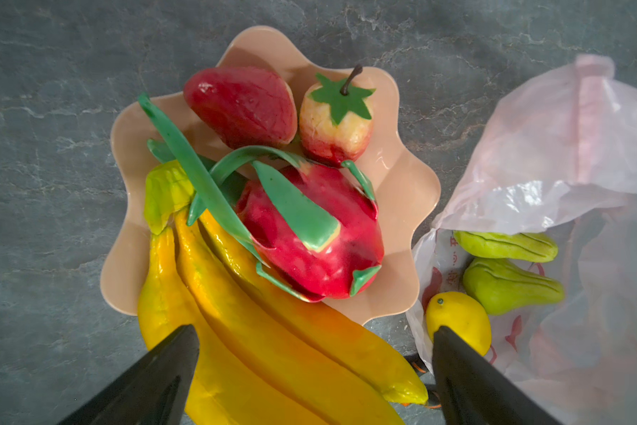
Operator: Suppose someone rolled the dragon fruit located at (317, 236) directly at the lemon located at (460, 319). Would it head toward the left or right of the photo? Format: JSON
Robot: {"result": "right"}
Operator: If a crop mistakenly cut the lemon located at (460, 319) out of the photo, which half was kept, right or left? Format: JSON
Robot: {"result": "left"}
Operator: Suppose a laser rangefinder on the camera measures both. Which reflection returns later, the lemon located at (460, 319) or the dragon fruit located at (317, 236)? Format: JSON
Robot: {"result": "the lemon"}
Operator: Would the lemon located at (460, 319) need a longer hook than the dragon fruit located at (317, 236) to pull it in to the camera? Format: JSON
Robot: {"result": "yes"}
